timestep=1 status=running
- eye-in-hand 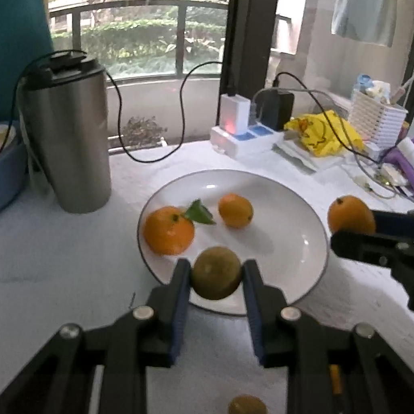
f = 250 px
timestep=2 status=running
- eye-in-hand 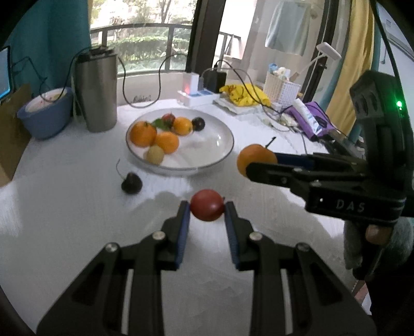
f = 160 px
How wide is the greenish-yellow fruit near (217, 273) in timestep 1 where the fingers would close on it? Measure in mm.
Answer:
24 mm
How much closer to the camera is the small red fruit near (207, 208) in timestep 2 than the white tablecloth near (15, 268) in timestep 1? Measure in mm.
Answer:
66 mm
